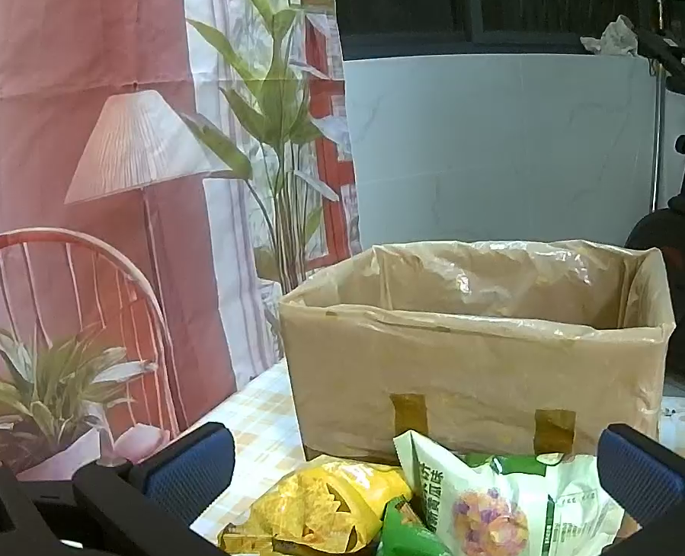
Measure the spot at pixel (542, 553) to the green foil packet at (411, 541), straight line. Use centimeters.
8.4 centimeters.
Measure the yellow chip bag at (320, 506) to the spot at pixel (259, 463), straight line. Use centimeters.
28.4 centimeters.
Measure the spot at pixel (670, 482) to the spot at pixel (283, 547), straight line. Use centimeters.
31.6 centimeters.
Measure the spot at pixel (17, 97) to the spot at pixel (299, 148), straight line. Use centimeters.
50.5 centimeters.
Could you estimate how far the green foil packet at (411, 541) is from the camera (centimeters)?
31.7 centimeters.
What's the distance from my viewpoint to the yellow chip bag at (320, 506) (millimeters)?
348 millimeters.
